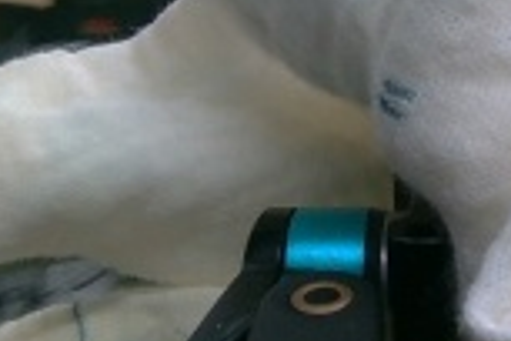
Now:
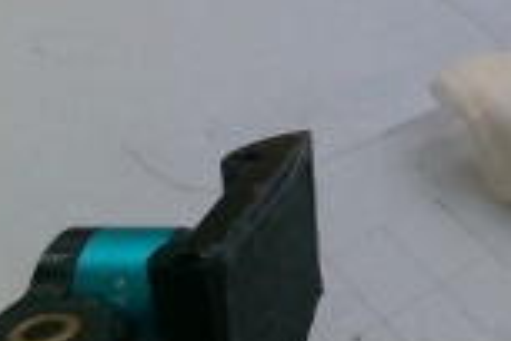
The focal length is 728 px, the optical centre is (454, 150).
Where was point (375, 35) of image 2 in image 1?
out of view
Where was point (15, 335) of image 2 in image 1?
on the gripper
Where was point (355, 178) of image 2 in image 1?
out of view
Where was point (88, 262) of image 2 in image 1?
on the gripper
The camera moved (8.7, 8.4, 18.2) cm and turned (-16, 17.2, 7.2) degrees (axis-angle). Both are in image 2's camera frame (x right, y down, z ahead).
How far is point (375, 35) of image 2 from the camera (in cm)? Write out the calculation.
Same point in image 1: out of view, so can't triangulate
Depth by eye: about 28.0 cm
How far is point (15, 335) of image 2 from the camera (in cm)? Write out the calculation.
Same point in image 1: it moves with the camera, so can't triangulate
Depth by eye: about 6.3 cm
